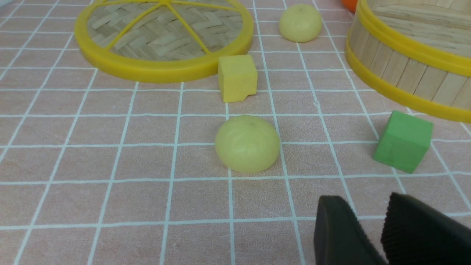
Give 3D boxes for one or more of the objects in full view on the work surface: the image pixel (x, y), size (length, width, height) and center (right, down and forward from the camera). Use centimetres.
1. light green round object: [245, 144], [5.1, 3.9, 3.5], [0.9, 1.4, 27.7] cm

